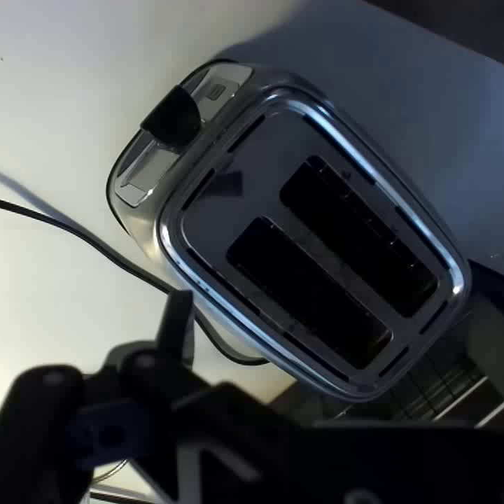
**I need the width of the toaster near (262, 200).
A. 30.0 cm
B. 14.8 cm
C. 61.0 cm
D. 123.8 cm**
B.

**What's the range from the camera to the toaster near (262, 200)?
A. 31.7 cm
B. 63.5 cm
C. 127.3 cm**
A.

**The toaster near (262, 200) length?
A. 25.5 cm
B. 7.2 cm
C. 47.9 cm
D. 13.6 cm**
A.

